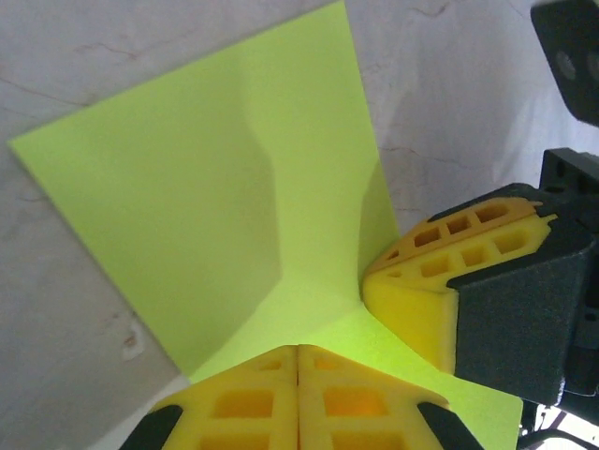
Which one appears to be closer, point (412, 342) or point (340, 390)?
point (340, 390)

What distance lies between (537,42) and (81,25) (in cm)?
24.1

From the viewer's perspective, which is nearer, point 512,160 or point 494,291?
point 494,291

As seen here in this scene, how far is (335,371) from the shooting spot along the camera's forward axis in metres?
0.075

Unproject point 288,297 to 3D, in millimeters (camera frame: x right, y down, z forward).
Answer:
(-2, 23, 118)

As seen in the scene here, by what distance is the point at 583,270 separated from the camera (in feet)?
0.317

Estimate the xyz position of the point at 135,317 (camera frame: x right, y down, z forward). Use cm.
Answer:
(-3.7, 2.1, 8.6)

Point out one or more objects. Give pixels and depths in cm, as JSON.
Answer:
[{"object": "paper", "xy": [216, 178], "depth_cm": 9.4}]

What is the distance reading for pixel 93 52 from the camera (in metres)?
0.072

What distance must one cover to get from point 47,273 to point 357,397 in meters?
0.066

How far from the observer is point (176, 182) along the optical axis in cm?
8.7

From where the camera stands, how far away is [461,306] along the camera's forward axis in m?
0.108

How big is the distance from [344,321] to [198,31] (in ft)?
0.347

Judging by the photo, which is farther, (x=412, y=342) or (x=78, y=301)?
(x=412, y=342)

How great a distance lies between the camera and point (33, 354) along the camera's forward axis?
0.074 metres

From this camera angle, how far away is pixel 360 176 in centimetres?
13.0

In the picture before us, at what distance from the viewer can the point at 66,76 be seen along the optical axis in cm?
6.9

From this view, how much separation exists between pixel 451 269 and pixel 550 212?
0.117 feet
